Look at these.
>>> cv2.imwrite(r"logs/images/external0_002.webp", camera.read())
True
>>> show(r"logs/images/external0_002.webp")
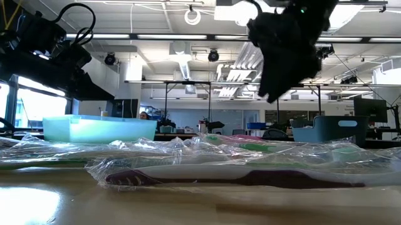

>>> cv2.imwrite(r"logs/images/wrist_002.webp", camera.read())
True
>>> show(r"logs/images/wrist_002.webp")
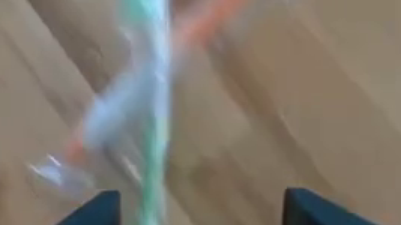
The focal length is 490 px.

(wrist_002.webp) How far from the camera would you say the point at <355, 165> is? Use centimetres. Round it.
20 centimetres
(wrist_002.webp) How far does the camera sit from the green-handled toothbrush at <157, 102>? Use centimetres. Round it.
20 centimetres
